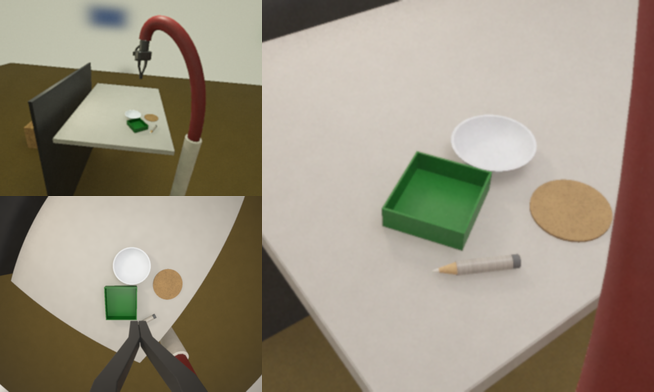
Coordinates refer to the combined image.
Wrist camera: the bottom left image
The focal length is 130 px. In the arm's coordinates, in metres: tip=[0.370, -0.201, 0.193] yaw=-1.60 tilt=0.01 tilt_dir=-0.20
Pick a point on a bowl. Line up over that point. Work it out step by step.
Bowl: pixel (131, 265)
Going straight down, the gripper lands at: (131, 283)
Offset right in the image ≈ 0.000 m
Offset up in the image ≈ 0.051 m
Image right, in the arm's axes = (cos(yaw), sin(yaw)) = (cos(-1.60), sin(-1.60)) = (-0.029, -1.000)
Image up, in the arm's axes = (-sin(yaw), cos(yaw)) = (1.000, -0.029)
Move = offset right × image right + offset up × image up = 0.000 × (-0.029, -1.000) + 0.051 × (1.000, -0.029) = (0.051, -0.001) m
New position = tip + move = (0.370, -0.201) + (0.051, -0.001) = (0.421, -0.202) m
Length of the move = √(0.051² + (-0.001)²) = 0.051 m
Lined up before moving (within 0.02 m)? 0.051 ≥ 0.02, so no
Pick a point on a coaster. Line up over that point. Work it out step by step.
Coaster: pixel (167, 284)
Going straight down, the gripper lands at: (131, 283)
Offset right in the image ≈ 0.115 m
Offset up in the image ≈ -0.005 m
Image right, in the arm's axes = (cos(yaw), sin(yaw)) = (cos(-1.60), sin(-1.60)) = (-0.029, -1.000)
Image up, in the arm's axes = (-sin(yaw), cos(yaw)) = (1.000, -0.029)
Move = offset right × image right + offset up × image up = 0.115 × (-0.029, -1.000) + (-0.005) × (1.000, -0.029) = (-0.008, -0.115) m
New position = tip + move = (0.370, -0.201) + (-0.008, -0.115) = (0.362, -0.316) m
Length of the move = √((-0.008)² + (-0.115)²) = 0.115 m
Lined up before moving (within 0.02 m)? 0.115 ≥ 0.02, so no
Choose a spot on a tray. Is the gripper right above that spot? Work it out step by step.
Tray: pixel (120, 302)
Going straight down, the gripper lands at: (131, 283)
Offset right in the image ≈ -0.033 m
Offset up in the image ≈ -0.066 m
Image right, in the arm's axes = (cos(yaw), sin(yaw)) = (cos(-1.60), sin(-1.60)) = (-0.029, -1.000)
Image up, in the arm's axes = (-sin(yaw), cos(yaw)) = (1.000, -0.029)
Move = offset right × image right + offset up × image up = -0.033 × (-0.029, -1.000) + (-0.066) × (1.000, -0.029) = (-0.065, 0.035) m
New position = tip + move = (0.370, -0.201) + (-0.065, 0.035) = (0.305, -0.166) m
Length of the move = √((-0.065)² + 0.035²) = 0.074 m
Lined up (within 0.02 m)? 0.074 ≥ 0.02, so no
